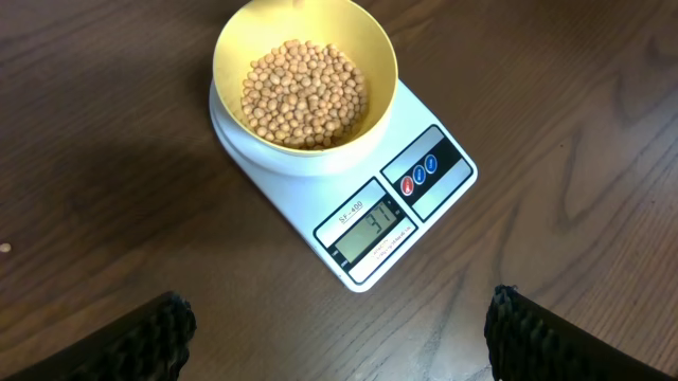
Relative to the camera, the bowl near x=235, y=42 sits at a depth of 23.0cm.
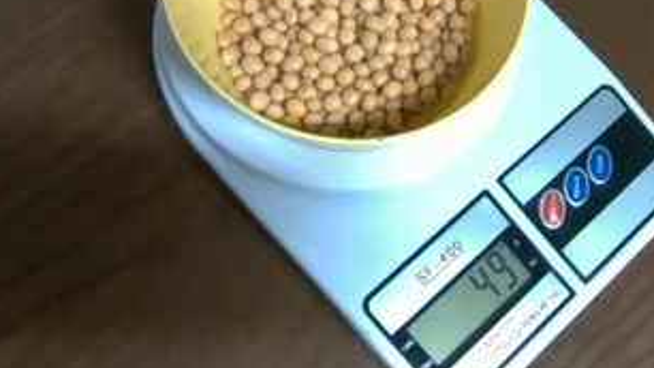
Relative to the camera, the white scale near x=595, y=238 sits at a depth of 27.0cm.
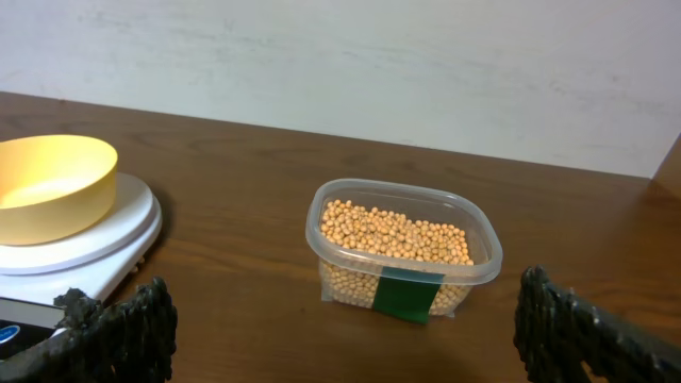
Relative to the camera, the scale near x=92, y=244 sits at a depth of 27.6cm.
